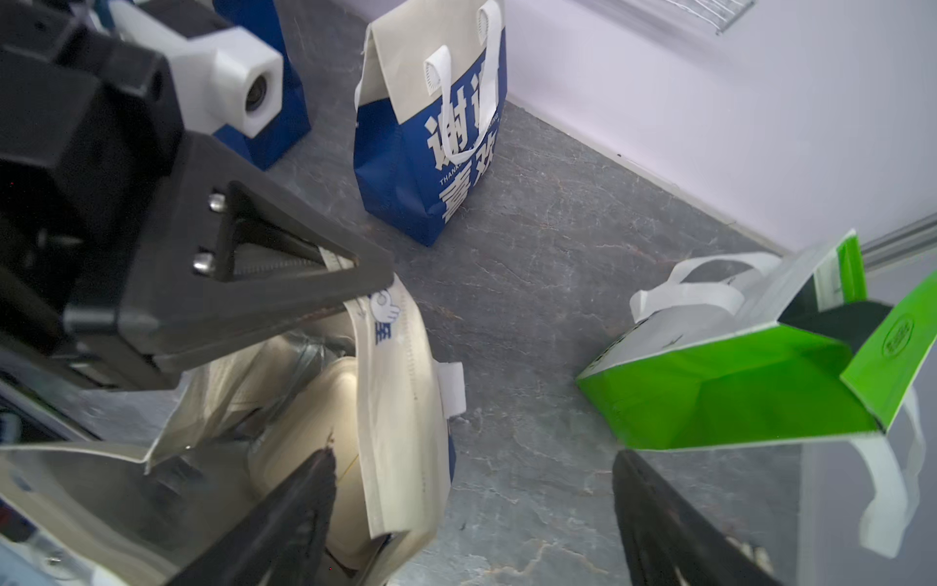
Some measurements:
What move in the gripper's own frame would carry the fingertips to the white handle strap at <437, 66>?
Left 33 mm, up 120 mm, forward 279 mm
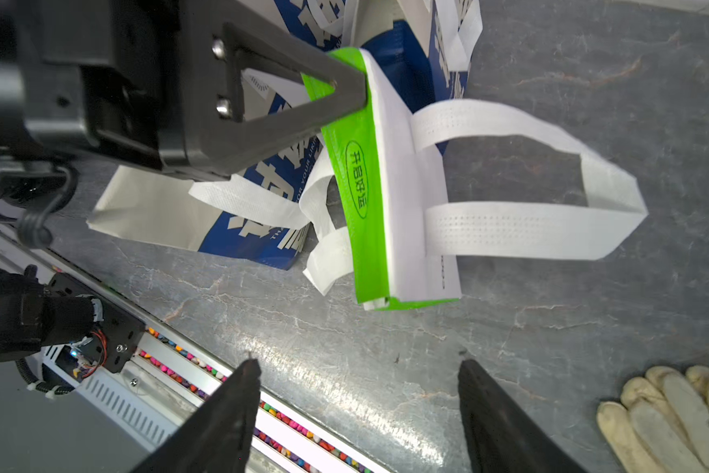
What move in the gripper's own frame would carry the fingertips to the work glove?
Right 323 mm, down 210 mm, forward 102 mm
